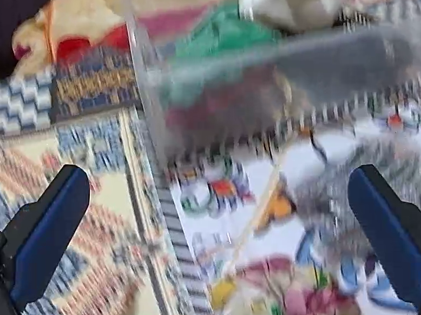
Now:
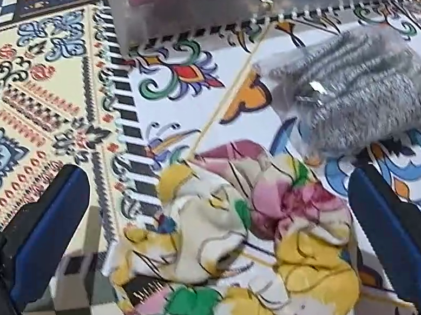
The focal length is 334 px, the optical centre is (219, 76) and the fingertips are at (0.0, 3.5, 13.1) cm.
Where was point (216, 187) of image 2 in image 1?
[256, 298]
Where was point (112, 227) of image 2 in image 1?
out of view
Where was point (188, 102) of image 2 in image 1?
[226, 218]
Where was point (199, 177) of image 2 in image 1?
[243, 290]
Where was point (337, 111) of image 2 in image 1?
[352, 223]
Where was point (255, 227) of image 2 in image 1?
out of view
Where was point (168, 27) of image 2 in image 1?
[201, 140]
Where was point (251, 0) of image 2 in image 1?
[276, 112]
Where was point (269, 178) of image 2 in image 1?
[297, 286]
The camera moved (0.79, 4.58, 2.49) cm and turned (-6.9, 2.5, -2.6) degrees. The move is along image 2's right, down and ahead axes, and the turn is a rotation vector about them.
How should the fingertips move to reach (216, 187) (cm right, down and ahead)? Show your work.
In image 1: (256, 298)
Lens distortion: too large to triangulate
Depth ≈ 11.3 cm
Right of the camera = (x - centre x) × depth / focal length = (216 - 219) × 11.3 / 334 = -0.1 cm
Down from the camera = (y - centre y) × depth / focal length = (187 - 76) × 11.3 / 334 = 3.8 cm
From the fingertips = (right, down, depth) - fingertips = (-0.1, 3.8, 11.3) - (0.0, 3.5, 13.1) = (-0.1, 0.3, -1.8) cm
If I closed now, would that point be between the fingertips? yes
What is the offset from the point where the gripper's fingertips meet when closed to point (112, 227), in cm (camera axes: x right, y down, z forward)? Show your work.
In image 1: out of view, so can't triangulate
Depth ≈ 11.7 cm
Right of the camera ≈ -4.2 cm
Down from the camera ≈ 6.0 cm
From the fingertips = (right, down, depth) - fingertips = (-4.2, 6.0, 11.7) - (0.0, 3.5, 13.1) = (-4.2, 2.5, -1.4) cm
If I closed now, would that point be between the fingertips? no
